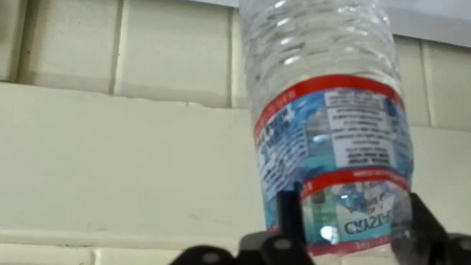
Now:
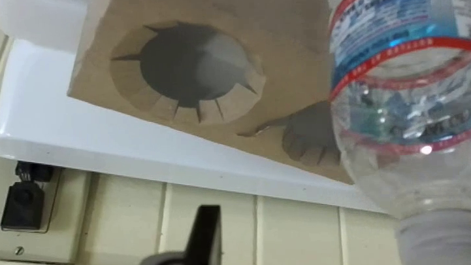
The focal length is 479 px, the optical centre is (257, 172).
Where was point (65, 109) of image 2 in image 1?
out of view
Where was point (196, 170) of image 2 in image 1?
out of view
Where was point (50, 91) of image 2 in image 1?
out of view
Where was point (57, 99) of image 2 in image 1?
out of view
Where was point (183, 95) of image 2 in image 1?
out of view
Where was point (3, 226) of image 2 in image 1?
out of view
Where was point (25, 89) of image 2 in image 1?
out of view
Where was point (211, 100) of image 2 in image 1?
out of view
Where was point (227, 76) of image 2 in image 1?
out of view
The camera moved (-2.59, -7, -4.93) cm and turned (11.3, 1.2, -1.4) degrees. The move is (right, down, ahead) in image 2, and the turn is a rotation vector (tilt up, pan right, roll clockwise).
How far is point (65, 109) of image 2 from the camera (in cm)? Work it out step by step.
Match in image 1: out of view, so can't triangulate
Depth ≈ 35.8 cm
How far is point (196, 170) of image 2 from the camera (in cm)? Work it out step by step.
Match in image 1: out of view, so can't triangulate
Depth ≈ 38.1 cm
